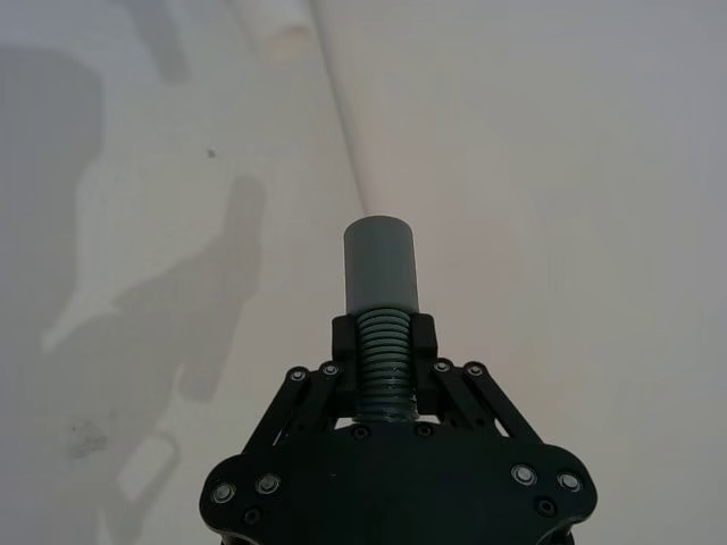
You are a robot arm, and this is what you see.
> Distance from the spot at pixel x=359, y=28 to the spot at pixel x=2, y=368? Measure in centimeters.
35.1 cm.
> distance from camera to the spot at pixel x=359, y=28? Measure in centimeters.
38.3 cm.
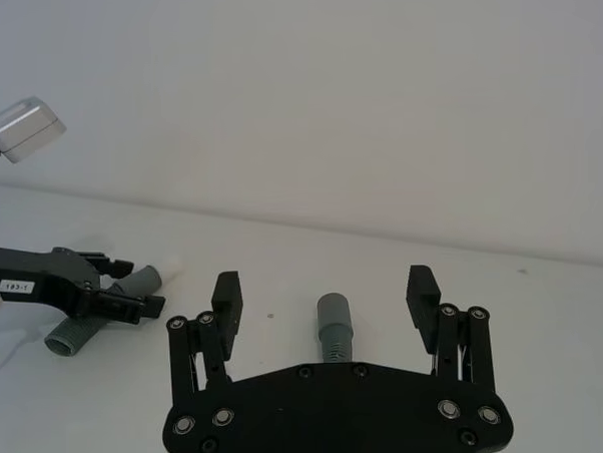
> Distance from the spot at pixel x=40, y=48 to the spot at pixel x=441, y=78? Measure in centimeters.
45.4 cm.
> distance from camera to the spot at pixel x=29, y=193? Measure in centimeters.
56.7 cm.
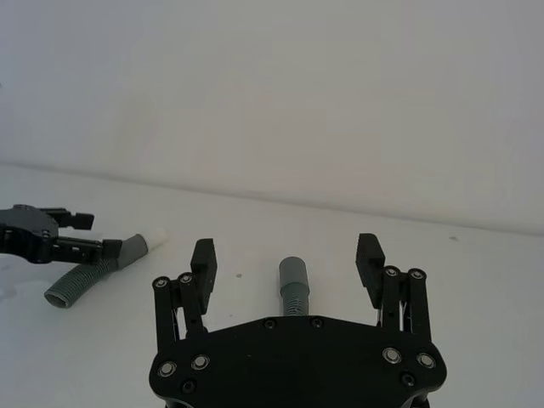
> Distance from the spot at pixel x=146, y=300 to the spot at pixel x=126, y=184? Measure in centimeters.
26.8 cm.
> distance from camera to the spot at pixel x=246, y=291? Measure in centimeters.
34.0 cm.
